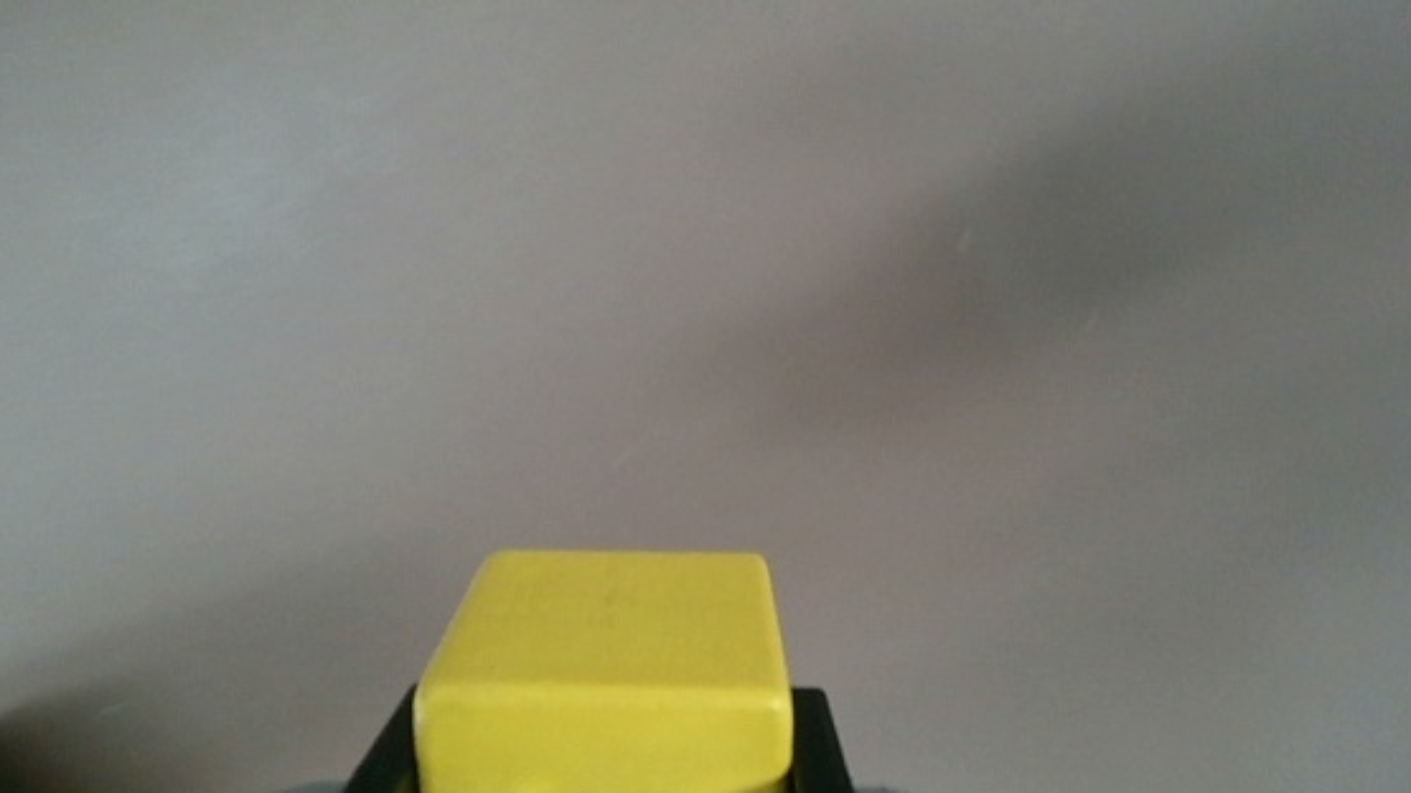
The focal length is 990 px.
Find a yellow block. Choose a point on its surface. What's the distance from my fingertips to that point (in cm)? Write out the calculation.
Where the fingertips would meet: pixel (622, 743), depth ≈ 16.4 cm
Yellow block: pixel (606, 723), depth ≈ 12.2 cm
Ahead = object depth − fingertip depth = 12.2 − 16.4 = -4.2 cm
Right of the fingertips ≈ 0.1 cm
Down from the fingertips ≈ -1.8 cm
Distance = √(ahead² + right² + down²) = √((-4.2)² + 0.1² + (-1.8)²) = 4.6 cm
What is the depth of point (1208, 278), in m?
0.419
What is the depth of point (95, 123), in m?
0.387
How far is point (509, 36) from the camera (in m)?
0.382
